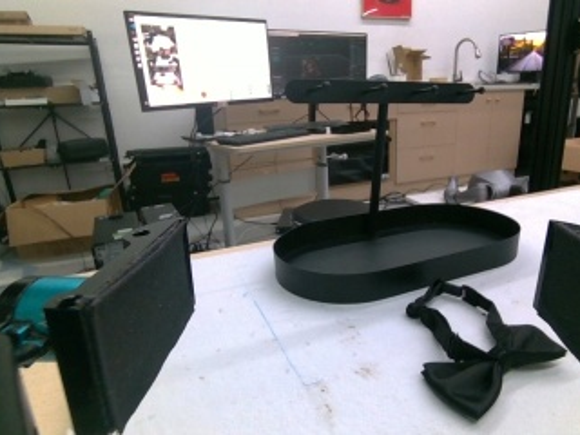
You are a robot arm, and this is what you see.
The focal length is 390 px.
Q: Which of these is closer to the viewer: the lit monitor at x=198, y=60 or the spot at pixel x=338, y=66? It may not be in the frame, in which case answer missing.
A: the lit monitor at x=198, y=60
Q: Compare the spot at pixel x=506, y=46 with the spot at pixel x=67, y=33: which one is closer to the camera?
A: the spot at pixel x=67, y=33
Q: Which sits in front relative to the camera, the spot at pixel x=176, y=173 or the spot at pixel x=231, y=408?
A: the spot at pixel x=231, y=408
